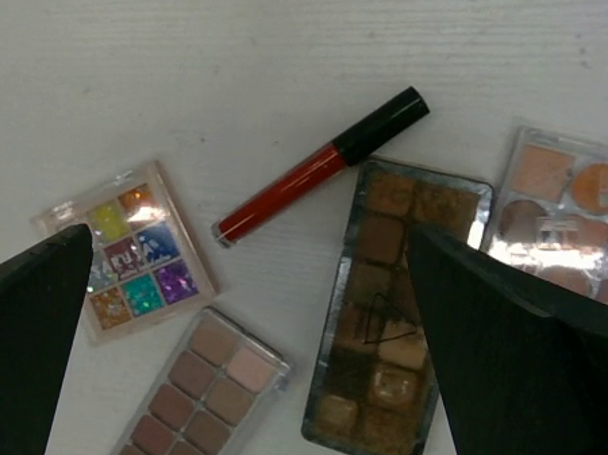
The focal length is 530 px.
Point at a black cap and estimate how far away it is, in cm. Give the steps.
Position in the image: (400, 112)
Edges: (341, 154), (422, 97)
Apparent size = √((422 − 341)² + (154 − 97)²) = 99 px
Actual size ≈ 3.8 cm
Distance = focal length × actual size ÷ apparent size = 530 × 3.8 ÷ 99 = 20.3 cm
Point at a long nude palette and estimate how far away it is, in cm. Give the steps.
Position in the image: (220, 378)
Edges: (152, 389), (239, 446)
Apparent size = √((239 − 152)² + (446 − 389)²) = 104 px
Actual size ≈ 4.9 cm
Distance = focal length × actual size ÷ apparent size = 530 × 4.9 ÷ 104 = 25.0 cm
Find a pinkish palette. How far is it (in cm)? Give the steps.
Position in the image: (147, 274)
Edges: (93, 188), (155, 322)
Apparent size = √((155 − 93)² + (322 − 188)²) = 148 px
Actual size ≈ 7.1 cm
Distance = focal length × actual size ÷ apparent size = 530 × 7.1 ÷ 148 = 25.4 cm
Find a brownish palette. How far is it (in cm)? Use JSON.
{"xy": [373, 396], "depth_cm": 22.7}
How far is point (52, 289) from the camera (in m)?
0.121
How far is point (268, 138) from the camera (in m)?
0.231
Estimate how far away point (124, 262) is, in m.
0.255
